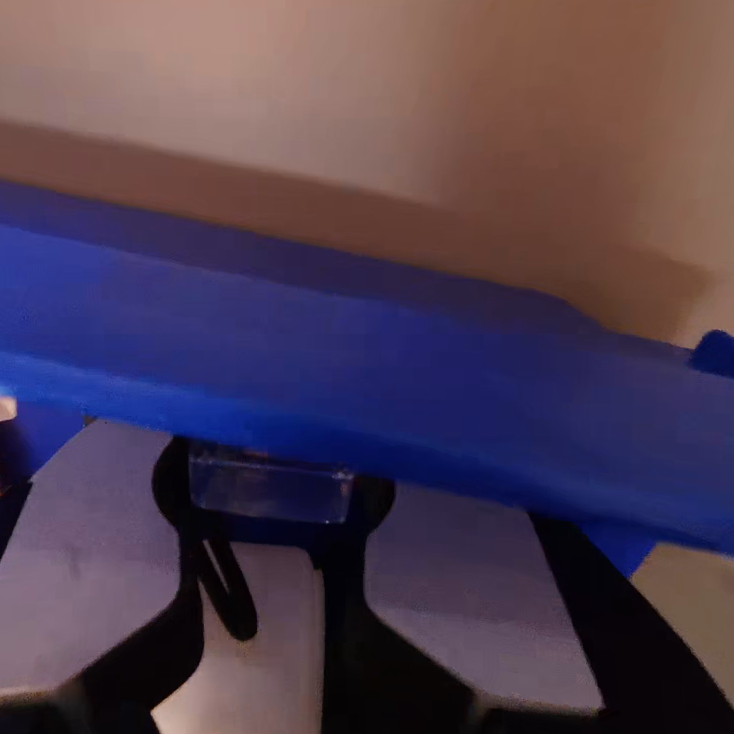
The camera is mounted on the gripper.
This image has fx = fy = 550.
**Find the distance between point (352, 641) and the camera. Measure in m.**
0.074

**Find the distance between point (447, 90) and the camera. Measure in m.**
0.127

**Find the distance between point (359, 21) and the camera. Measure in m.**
0.121

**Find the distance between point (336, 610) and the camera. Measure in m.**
0.149

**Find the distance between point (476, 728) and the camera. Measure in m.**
0.062

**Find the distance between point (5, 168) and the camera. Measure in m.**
0.127

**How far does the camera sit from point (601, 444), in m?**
0.056

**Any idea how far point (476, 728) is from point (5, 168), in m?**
0.150

